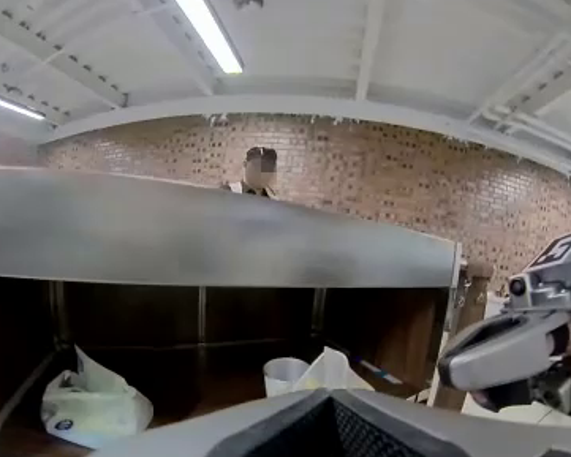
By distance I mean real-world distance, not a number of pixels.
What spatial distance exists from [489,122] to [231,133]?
9.208 feet

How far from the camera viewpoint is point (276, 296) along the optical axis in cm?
65.8

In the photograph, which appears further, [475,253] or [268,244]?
[475,253]

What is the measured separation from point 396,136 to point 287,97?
1194 millimetres

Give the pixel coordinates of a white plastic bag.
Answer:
(92, 408)

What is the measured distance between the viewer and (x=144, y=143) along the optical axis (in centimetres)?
258.0

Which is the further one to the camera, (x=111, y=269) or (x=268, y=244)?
(x=268, y=244)

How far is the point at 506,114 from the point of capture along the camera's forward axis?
181.4 centimetres

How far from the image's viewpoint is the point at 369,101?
234.7 cm

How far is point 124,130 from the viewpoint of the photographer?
2627 millimetres

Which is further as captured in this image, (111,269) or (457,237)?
(457,237)

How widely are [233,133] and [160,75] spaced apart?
106.1 cm

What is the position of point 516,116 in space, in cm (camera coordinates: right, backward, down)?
(230.1, -176.8, -131.0)

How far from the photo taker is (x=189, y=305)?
56.0 cm

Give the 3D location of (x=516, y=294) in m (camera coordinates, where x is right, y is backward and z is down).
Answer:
(0.206, -0.150, 0.051)

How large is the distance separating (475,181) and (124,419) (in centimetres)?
311.0

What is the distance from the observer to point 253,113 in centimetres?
248.5

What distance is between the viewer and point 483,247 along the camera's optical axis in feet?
6.956
